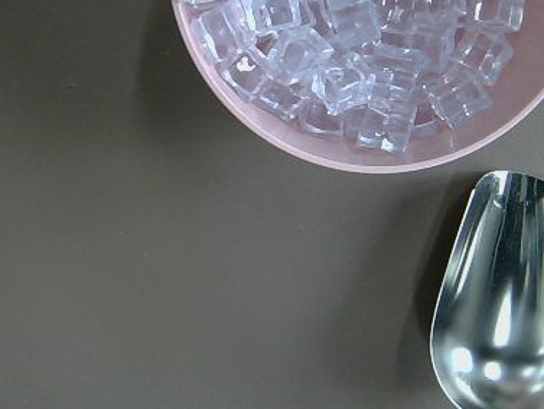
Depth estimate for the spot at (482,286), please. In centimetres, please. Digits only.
41.3
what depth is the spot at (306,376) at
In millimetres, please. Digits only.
440
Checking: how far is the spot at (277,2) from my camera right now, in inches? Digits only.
12.8
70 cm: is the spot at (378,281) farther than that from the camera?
no
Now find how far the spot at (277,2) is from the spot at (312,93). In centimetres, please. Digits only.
4.9
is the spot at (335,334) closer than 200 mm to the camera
no
